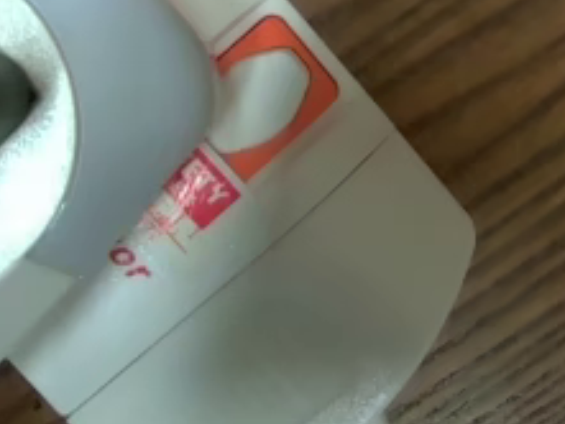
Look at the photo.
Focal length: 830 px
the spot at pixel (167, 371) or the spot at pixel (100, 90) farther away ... The spot at pixel (167, 371).
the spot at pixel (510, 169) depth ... 144 millimetres.
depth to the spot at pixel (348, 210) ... 120 millimetres.
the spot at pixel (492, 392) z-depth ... 150 millimetres.
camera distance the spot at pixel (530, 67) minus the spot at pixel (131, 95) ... 57 millimetres.
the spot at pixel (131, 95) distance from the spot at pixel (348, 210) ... 45 millimetres.
